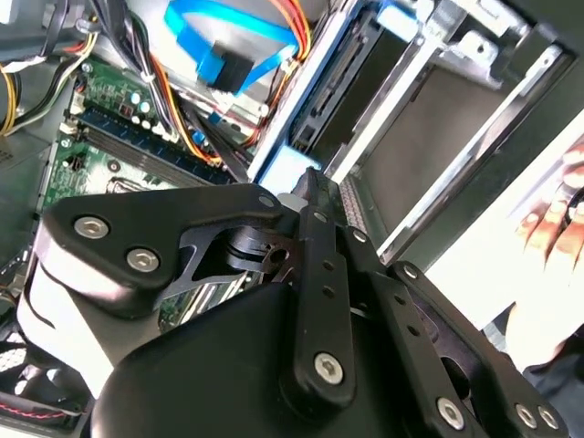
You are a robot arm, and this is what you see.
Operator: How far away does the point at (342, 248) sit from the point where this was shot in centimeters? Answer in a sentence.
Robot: It's 12.3 cm away.
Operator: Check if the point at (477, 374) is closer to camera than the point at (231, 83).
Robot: Yes
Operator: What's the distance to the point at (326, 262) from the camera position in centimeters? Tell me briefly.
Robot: Close to 9.8 cm.
